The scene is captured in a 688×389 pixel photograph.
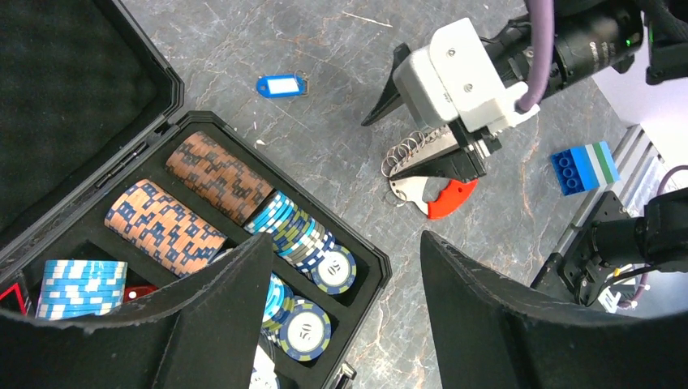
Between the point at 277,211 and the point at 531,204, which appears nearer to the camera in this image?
the point at 277,211

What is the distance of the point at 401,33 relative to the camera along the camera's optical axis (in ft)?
1.47

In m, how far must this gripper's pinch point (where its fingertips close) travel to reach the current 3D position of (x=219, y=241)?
0.12

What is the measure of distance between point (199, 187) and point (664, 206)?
0.51 meters

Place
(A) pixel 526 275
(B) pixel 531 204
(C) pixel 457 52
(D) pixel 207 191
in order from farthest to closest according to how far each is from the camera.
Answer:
(B) pixel 531 204 > (A) pixel 526 275 > (D) pixel 207 191 > (C) pixel 457 52

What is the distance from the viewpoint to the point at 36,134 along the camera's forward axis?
21.1cm

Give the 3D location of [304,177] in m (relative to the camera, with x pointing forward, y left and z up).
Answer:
(0.346, 0.044, 0.017)

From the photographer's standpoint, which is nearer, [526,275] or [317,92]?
[317,92]

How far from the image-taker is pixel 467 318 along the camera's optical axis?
9.0cm

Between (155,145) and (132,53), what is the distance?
0.06m

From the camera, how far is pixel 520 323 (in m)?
0.06

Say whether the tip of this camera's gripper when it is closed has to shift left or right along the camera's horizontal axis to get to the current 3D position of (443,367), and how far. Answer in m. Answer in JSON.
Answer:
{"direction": "right", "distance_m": 0.033}

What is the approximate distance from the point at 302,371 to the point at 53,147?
0.22m

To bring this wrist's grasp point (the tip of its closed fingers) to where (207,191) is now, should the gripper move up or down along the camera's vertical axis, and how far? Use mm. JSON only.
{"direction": "up", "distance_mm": 21}

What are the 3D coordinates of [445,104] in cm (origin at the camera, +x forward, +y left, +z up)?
(17.8, -4.8, 4.7)

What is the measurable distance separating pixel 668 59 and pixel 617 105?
55.5 cm

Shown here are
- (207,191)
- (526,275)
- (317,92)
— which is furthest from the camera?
(526,275)

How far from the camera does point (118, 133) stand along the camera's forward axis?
9.58 inches

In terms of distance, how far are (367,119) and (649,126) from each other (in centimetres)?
63.0

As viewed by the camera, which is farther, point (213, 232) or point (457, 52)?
point (213, 232)

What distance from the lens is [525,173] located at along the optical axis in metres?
0.49

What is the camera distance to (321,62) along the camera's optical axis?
38.5 centimetres

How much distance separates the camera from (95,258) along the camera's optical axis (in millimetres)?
220

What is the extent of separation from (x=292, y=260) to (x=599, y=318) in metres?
0.22

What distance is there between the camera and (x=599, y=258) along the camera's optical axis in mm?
488

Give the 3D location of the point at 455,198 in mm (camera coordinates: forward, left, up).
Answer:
(416, -126, -3)

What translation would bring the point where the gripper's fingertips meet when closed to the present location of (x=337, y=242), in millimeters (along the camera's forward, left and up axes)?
(141, 8, -20)
